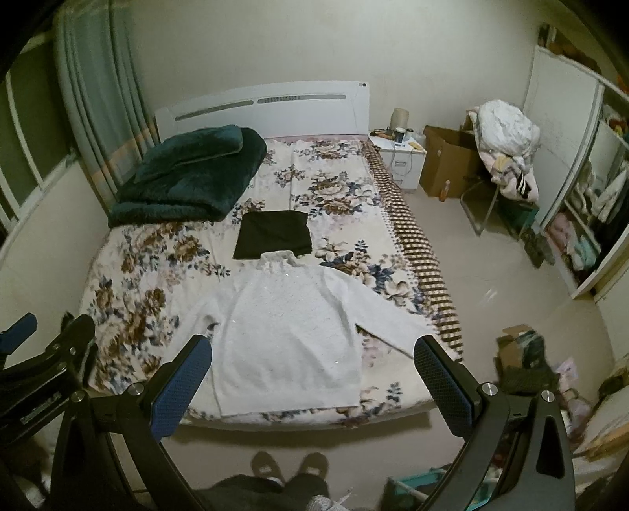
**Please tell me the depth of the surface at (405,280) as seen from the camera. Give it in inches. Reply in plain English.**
The distance between the camera and the surface at (405,280) comes out to 34.3 inches.

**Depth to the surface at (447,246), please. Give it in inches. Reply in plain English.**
From the lens, the surface at (447,246) is about 64.5 inches away.

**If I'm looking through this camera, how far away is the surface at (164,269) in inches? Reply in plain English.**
The depth of the surface at (164,269) is 35.6 inches.

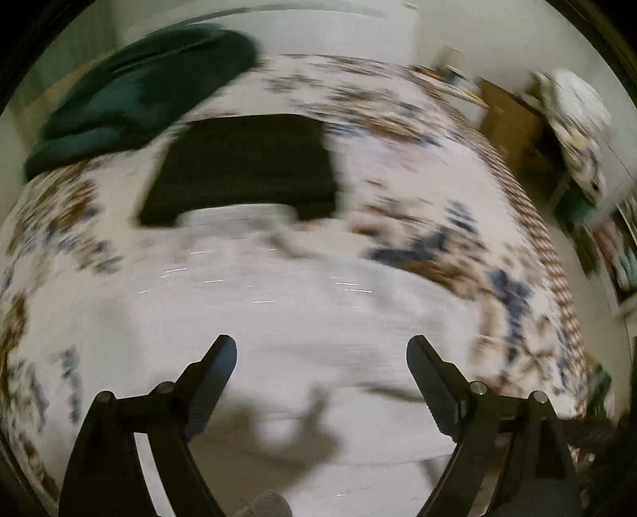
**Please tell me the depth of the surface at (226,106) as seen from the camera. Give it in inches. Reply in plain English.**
The distance between the camera and the surface at (226,106) comes out to 20.8 inches.

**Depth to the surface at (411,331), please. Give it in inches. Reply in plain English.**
From the lens, the surface at (411,331) is about 9.5 inches away.

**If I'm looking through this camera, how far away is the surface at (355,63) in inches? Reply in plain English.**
The depth of the surface at (355,63) is 35.0 inches.

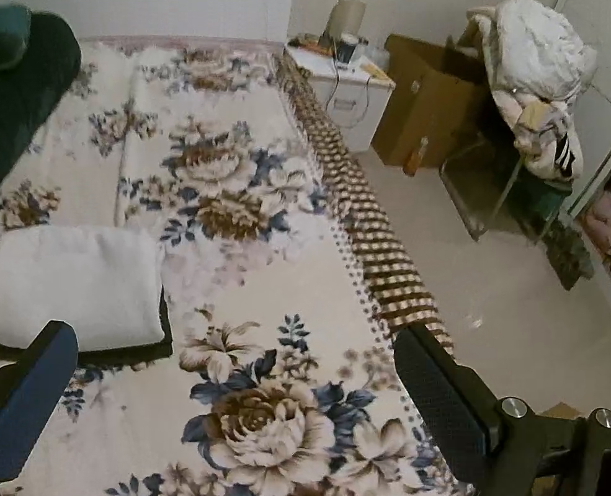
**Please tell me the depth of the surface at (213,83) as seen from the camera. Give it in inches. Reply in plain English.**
The distance between the camera and the surface at (213,83) comes out to 50.5 inches.

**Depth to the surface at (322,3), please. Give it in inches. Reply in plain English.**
From the lens, the surface at (322,3) is about 61.5 inches away.

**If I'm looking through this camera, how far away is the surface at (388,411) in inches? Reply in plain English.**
The depth of the surface at (388,411) is 26.2 inches.

